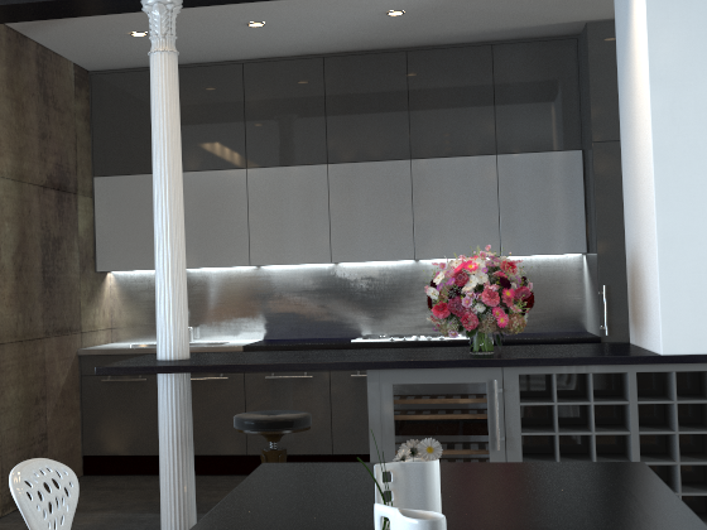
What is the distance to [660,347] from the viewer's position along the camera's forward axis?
17.4 ft

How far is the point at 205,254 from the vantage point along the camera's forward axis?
8.22 m

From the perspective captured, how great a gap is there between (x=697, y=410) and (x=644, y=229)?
2.99ft

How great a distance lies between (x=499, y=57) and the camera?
8.04 meters

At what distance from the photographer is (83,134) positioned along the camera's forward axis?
8171 mm

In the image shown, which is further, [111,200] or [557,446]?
[111,200]

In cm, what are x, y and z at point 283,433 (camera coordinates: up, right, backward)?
(-79, -33, -525)

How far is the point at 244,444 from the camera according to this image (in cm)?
775

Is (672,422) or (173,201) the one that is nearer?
(672,422)

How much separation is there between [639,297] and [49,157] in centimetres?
394

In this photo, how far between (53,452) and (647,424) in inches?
152

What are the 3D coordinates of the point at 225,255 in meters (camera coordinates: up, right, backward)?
(0.07, -0.95, -8.21)

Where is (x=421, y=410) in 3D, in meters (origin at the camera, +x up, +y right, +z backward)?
(-0.70, 0.32, -5.44)

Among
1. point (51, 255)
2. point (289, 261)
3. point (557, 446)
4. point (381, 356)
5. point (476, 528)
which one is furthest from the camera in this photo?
point (289, 261)

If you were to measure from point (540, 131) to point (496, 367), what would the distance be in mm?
3032

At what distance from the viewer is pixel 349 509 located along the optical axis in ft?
9.54

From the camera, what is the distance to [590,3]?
23.3ft

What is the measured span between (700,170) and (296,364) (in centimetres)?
207

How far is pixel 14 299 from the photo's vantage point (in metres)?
6.75

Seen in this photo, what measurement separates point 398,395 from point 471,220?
2832 mm

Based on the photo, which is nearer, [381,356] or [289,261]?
[381,356]

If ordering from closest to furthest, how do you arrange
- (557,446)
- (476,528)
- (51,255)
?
(476,528)
(557,446)
(51,255)

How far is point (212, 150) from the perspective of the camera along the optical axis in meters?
8.23
